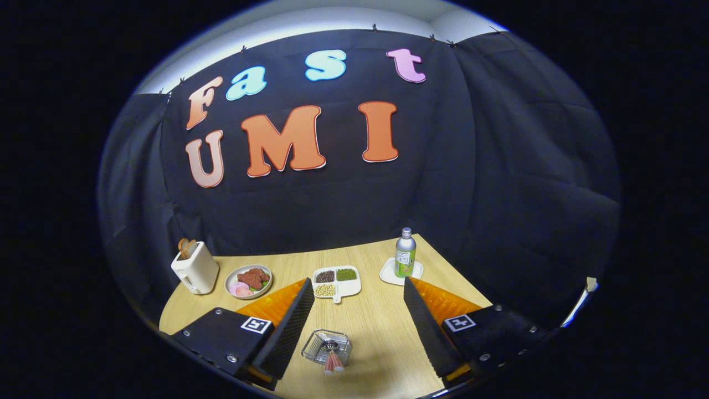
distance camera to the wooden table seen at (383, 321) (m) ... 0.358
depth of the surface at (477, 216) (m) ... 0.778
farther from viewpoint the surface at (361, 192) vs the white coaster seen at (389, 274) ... surface at (361, 192)
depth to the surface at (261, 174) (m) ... 0.670
